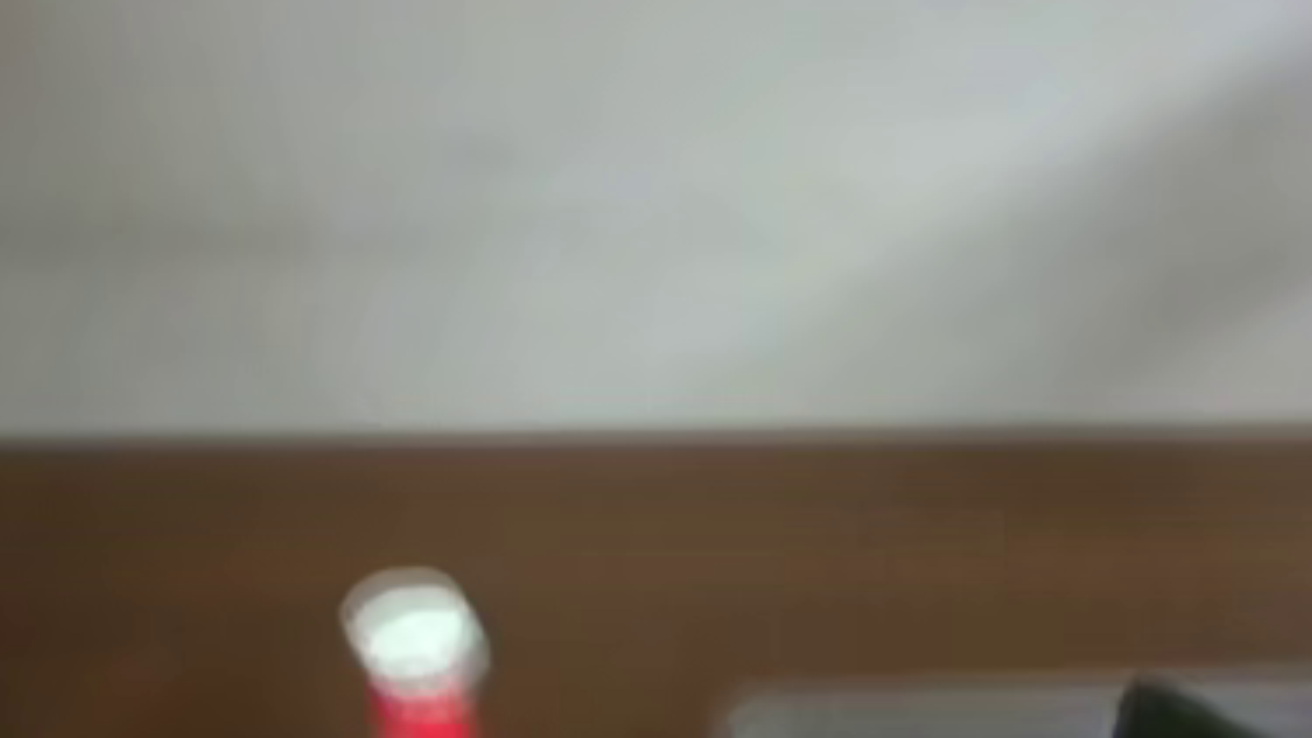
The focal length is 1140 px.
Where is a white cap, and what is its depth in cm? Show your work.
Location: (407, 620)
Edges: (360, 660), (467, 606)
Apparent size = sqrt((467 - 360)**2 + (660 - 606)**2) = 120 px
Real size ~ 3.5 cm
Depth = focal length * real size / apparent size = 1140 * 3.5 / 120 = 33.2 cm
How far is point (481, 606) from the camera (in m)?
0.548
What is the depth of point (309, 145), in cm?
61.5
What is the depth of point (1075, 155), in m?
0.621
